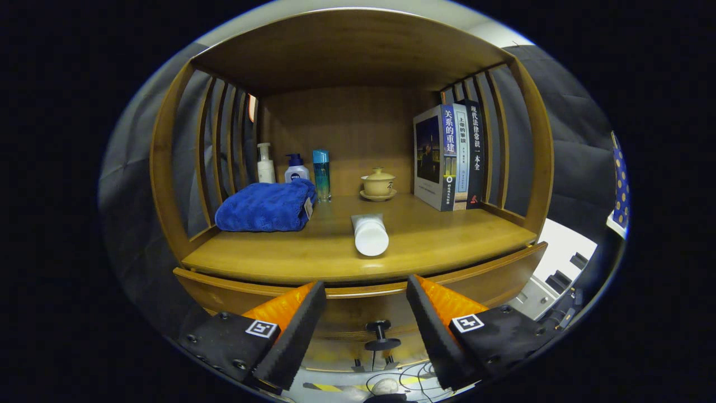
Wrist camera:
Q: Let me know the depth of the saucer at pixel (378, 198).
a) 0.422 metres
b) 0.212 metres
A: a
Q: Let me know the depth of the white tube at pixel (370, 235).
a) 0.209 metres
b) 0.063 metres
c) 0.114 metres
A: a
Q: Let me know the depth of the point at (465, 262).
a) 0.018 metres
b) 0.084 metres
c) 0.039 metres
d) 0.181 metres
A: d
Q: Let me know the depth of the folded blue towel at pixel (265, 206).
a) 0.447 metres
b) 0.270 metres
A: b
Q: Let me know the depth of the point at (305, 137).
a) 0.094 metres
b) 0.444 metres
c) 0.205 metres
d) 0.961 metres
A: b
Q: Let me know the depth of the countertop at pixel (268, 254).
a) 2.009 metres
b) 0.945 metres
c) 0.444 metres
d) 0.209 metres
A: d
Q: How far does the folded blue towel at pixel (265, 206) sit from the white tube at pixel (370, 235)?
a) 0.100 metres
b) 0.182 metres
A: b
